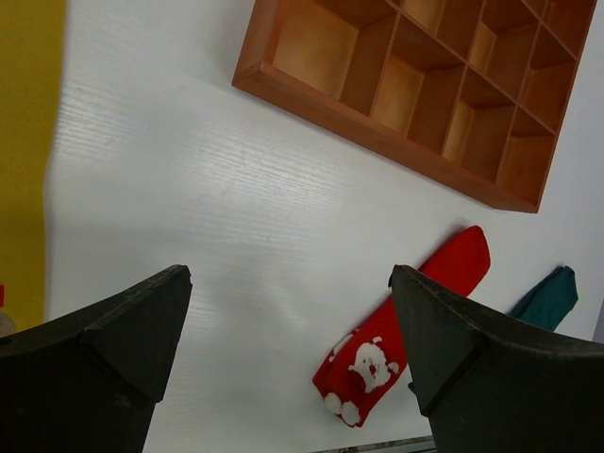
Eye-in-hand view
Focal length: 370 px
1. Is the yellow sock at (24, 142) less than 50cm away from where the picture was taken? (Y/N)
Y
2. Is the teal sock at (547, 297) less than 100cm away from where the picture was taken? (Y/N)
Y
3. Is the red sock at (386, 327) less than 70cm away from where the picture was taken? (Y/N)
Y
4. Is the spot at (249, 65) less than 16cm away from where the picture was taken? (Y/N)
N
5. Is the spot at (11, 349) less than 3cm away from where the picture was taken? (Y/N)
N
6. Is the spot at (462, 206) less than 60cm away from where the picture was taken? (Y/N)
Y
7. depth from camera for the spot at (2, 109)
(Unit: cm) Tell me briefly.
Close to 20cm.
